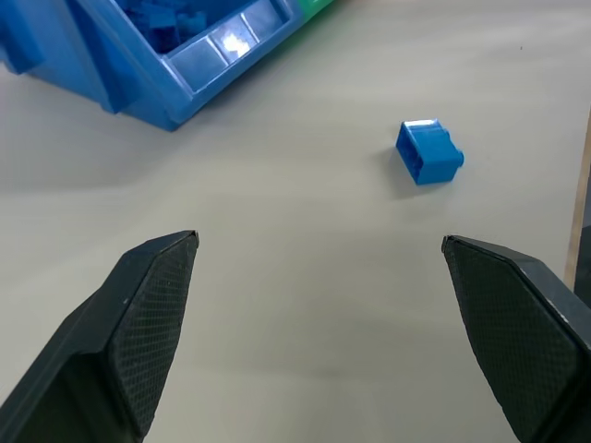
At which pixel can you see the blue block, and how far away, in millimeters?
(428, 151), 174 millimeters

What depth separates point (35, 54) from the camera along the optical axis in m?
0.221

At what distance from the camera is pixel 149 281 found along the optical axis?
6.8 cm

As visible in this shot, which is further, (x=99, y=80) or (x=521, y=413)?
(x=99, y=80)

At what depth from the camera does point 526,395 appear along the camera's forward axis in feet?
0.218

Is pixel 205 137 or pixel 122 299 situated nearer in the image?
pixel 122 299

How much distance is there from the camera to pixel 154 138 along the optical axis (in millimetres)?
201

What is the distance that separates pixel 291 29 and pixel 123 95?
10.9cm

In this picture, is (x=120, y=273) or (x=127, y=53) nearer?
(x=120, y=273)

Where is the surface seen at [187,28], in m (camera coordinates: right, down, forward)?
(-0.068, -0.124, 0.230)

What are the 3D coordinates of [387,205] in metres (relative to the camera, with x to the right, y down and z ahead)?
(0.043, -0.008, 0.171)

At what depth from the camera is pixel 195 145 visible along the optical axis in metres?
0.198

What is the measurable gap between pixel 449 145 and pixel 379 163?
0.112 ft

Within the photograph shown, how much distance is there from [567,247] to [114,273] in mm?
170

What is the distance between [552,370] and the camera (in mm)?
61

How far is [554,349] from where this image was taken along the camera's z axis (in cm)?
6.1

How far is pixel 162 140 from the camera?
0.657 ft

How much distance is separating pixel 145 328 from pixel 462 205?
0.149m
